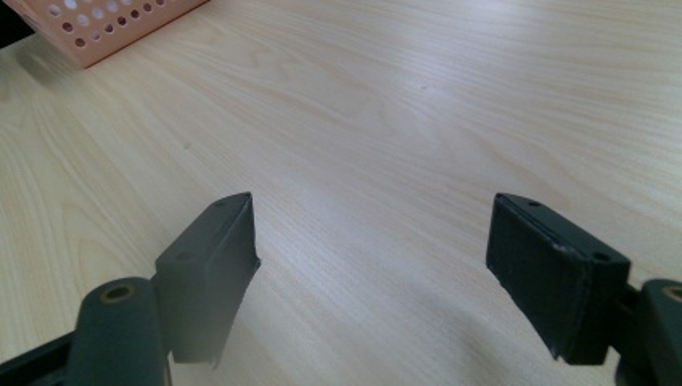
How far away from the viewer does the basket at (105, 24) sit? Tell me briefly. The depth is 343mm.
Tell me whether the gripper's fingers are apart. Yes, the gripper's fingers are apart.
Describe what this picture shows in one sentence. A dark two-fingered gripper is open above a pale wood-grain surface, with part of a pink perforated container at the top left.
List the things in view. Two dark gripper fingers, a light wood-grain surface and part of a pink container with round holes are in view.
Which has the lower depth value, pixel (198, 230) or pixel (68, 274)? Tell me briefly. The nearer one is pixel (198, 230).
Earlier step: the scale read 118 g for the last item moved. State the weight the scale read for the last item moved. 118 g
